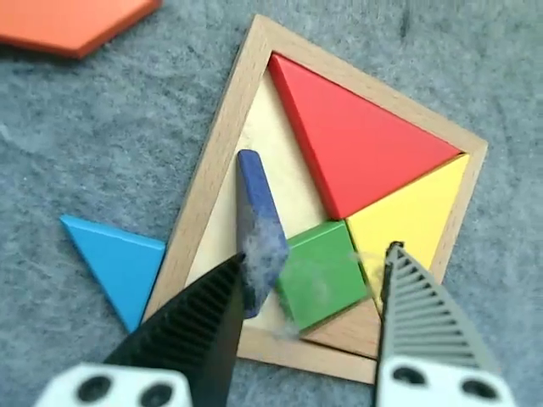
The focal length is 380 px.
For my depth test, please say which of the light blue triangle at column 118, row 259 and the green square at column 321, row 271 is the farther object.
1. the green square 2. the light blue triangle

1

Less than 20 cm between the lens and the tray at column 216, row 140?
1. Yes 2. No

1

Give me the depth of the spot at pixel column 363, row 121.
1. 9 cm 2. 16 cm

2

